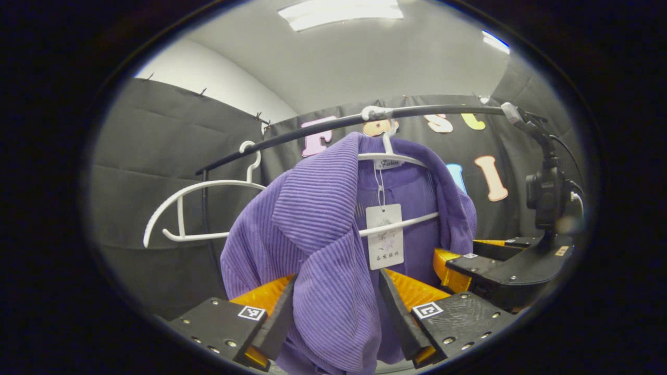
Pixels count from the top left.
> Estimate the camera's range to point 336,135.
Measured from the camera, point 336,135 is 105.0 centimeters away.
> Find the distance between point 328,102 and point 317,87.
distance from point 328,102 to point 317,87 is roughly 42.8 centimeters
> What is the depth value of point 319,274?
The image puts point 319,274 at a depth of 9.7 centimeters.
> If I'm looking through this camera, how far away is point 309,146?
The camera is separated from point 309,146 by 108.2 centimeters.
